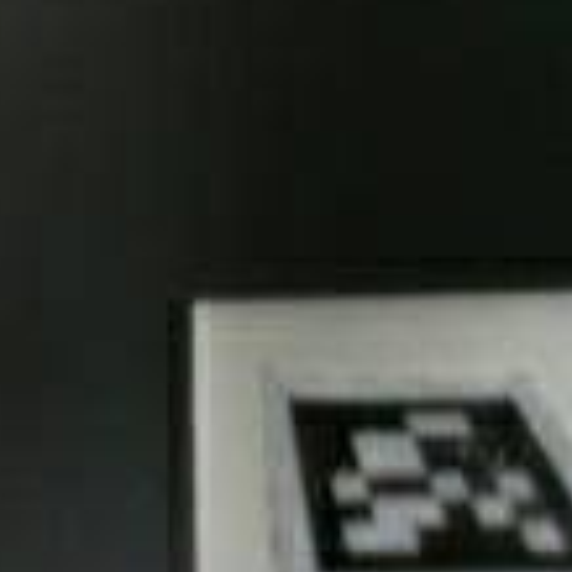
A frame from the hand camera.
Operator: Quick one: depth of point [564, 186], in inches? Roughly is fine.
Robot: roughly 5 inches
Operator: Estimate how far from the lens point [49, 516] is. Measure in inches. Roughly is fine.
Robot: roughly 5 inches
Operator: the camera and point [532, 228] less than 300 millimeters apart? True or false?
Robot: true
